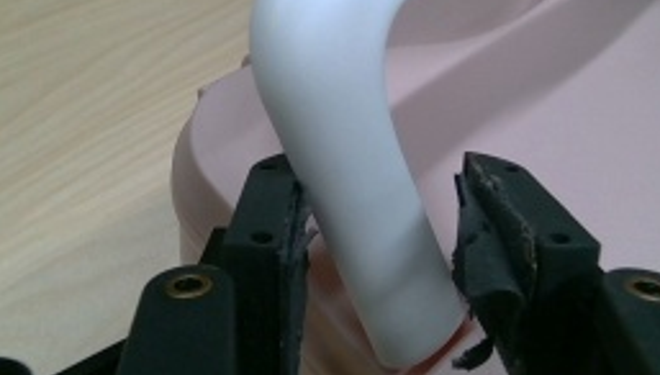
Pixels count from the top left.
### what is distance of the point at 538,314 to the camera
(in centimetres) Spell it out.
seven centimetres

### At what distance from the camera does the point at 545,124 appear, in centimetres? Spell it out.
fifteen centimetres

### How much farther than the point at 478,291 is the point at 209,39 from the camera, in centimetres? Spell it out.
twenty-eight centimetres

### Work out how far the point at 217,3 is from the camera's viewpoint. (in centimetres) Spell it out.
thirty-seven centimetres

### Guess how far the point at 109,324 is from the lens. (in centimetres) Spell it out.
twenty-four centimetres

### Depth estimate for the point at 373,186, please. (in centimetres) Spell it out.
eight centimetres

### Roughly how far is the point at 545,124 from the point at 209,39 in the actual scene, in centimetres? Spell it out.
twenty-five centimetres

